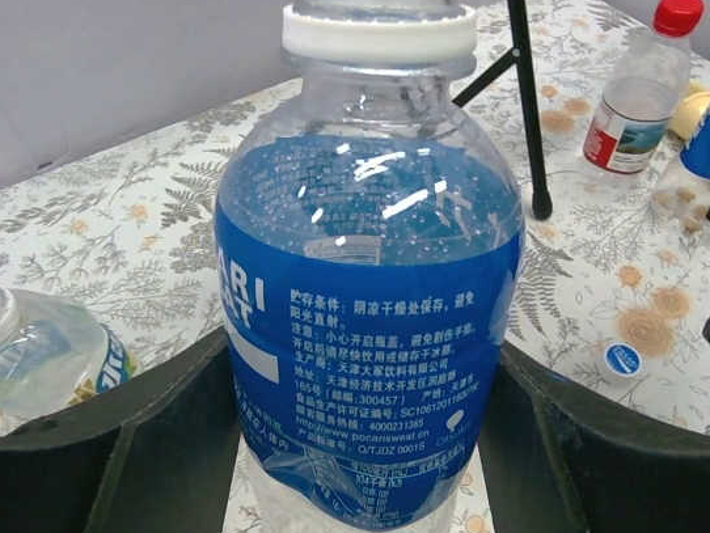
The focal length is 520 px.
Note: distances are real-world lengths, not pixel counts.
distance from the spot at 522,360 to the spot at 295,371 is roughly 5cm
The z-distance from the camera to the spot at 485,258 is 9cm.
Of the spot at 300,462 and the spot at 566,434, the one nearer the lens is the spot at 566,434.
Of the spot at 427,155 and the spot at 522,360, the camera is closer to the spot at 427,155.
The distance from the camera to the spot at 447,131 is 9cm.
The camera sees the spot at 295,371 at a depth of 9cm.
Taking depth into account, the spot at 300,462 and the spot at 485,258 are 6cm apart.
